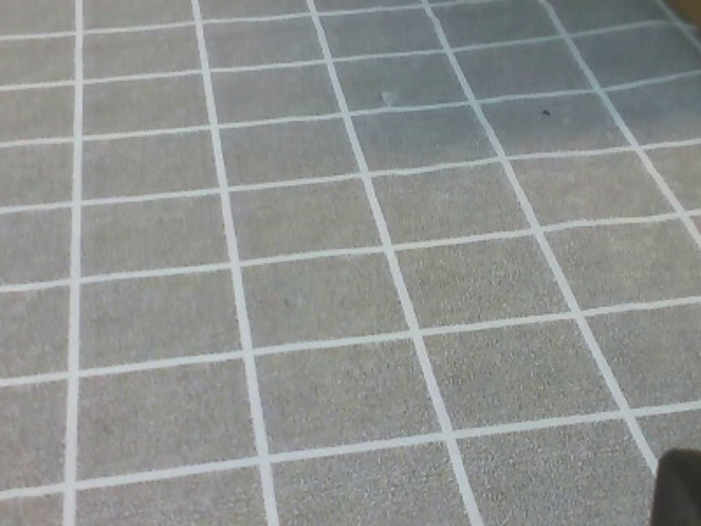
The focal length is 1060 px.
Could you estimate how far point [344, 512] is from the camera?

26.1 centimetres

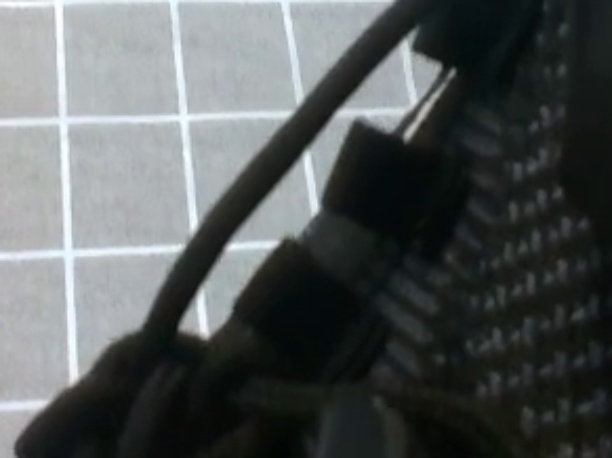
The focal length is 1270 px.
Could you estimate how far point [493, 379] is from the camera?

12.0 centimetres

